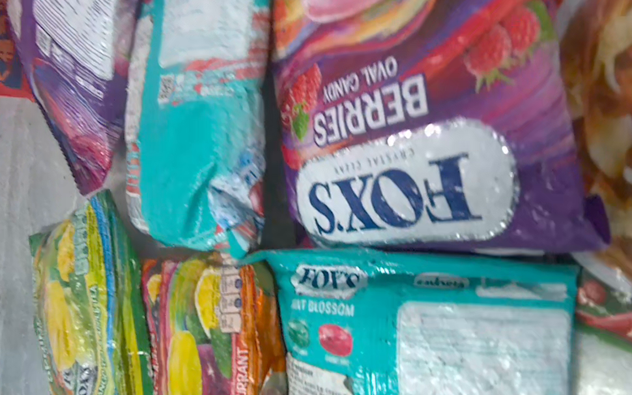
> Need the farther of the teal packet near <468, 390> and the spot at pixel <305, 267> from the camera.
spot at pixel <305, 267>
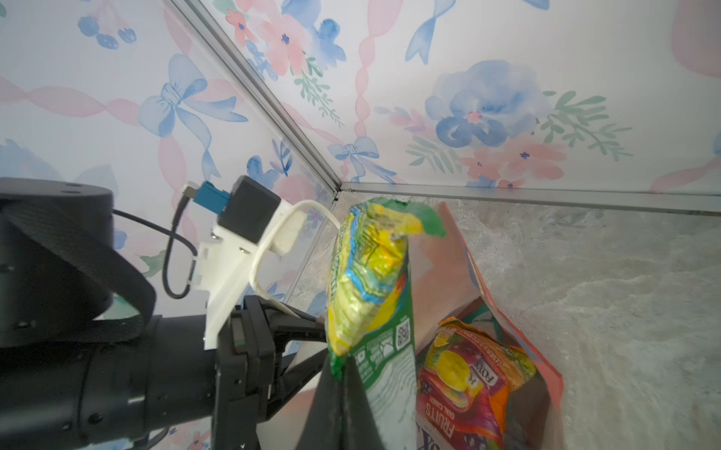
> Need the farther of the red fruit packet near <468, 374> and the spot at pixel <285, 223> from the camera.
red fruit packet near <468, 374>
